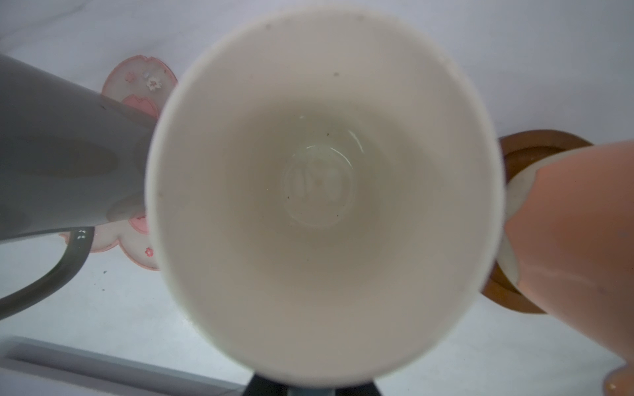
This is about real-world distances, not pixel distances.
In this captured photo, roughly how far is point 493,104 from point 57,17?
334 mm

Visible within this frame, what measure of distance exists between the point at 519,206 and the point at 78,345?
32.2cm

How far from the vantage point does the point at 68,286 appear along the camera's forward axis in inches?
7.03

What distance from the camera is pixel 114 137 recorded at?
116 millimetres

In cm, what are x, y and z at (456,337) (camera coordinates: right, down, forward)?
(10.3, 9.6, 15.5)

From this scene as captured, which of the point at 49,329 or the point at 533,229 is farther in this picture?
the point at 49,329

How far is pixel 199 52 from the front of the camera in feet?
0.542

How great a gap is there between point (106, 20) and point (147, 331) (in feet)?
0.747

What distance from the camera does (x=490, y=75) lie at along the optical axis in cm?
14.9

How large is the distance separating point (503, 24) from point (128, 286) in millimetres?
325

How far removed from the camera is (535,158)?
0.140 meters

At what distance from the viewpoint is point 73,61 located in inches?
6.86

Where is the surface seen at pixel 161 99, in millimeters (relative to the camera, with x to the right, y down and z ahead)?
(-112, -64, 168)

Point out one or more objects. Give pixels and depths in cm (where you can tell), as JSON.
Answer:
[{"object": "peach cup", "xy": [576, 223]}, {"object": "dark brown coaster", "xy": [535, 144], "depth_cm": 13.9}]

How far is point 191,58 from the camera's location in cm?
16.6

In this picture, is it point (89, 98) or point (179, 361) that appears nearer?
point (89, 98)

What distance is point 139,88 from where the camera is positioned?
0.556 ft

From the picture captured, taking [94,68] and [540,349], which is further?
[94,68]
